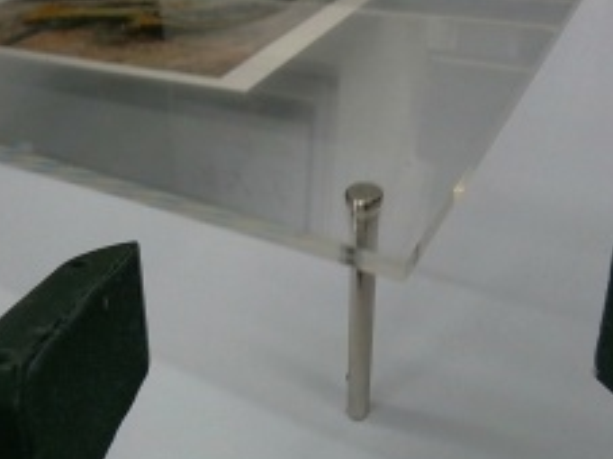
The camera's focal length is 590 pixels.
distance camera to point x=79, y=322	7.4 centimetres.
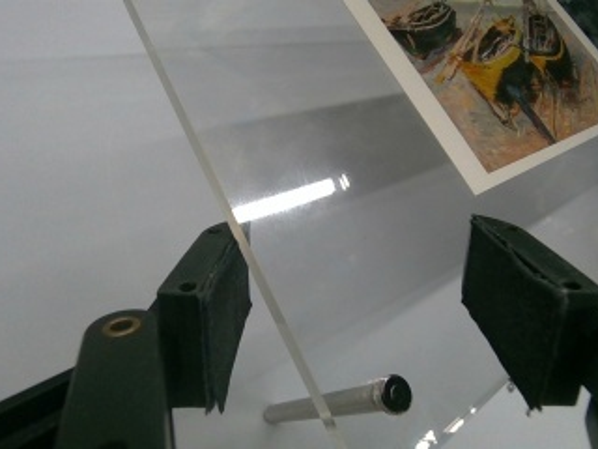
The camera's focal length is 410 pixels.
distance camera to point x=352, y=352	15.9 centimetres.
